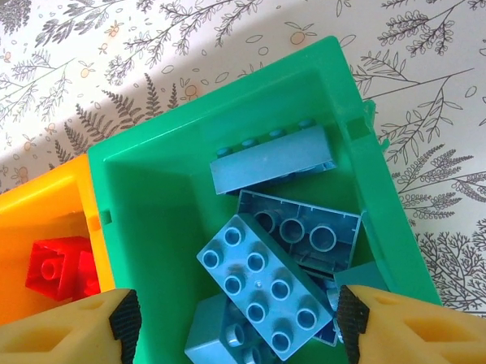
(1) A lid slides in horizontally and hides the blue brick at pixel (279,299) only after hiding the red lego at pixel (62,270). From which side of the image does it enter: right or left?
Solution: Left
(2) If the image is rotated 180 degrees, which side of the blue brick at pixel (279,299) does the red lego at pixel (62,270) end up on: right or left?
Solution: Right
